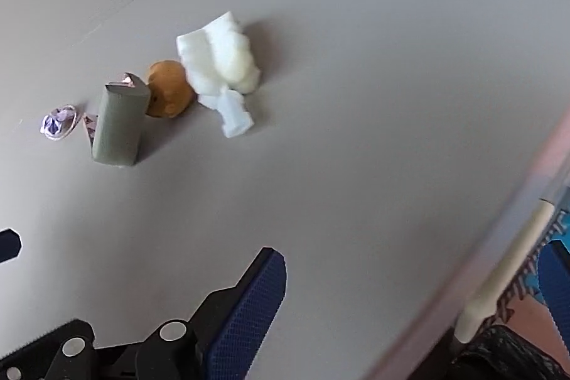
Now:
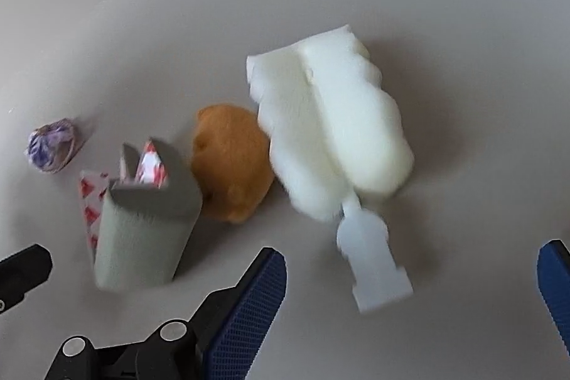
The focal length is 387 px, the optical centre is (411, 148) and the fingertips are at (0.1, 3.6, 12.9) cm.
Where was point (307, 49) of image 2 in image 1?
[208, 27]
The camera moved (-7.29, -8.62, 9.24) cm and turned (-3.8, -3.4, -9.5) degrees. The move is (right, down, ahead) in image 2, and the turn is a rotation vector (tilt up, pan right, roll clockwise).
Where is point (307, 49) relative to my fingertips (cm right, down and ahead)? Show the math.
Match in image 1: (208, 27)
Lens distortion: too large to triangulate
Depth ≈ 15.4 cm
Right of the camera ≈ -4.4 cm
Down from the camera ≈ -4.2 cm
From the fingertips = (right, down, depth) - fingertips = (-4.4, -4.2, 15.4) - (0.1, 3.6, 12.9) = (-4.5, -7.8, 2.5) cm
Would the fingertips close on that exact spot? no
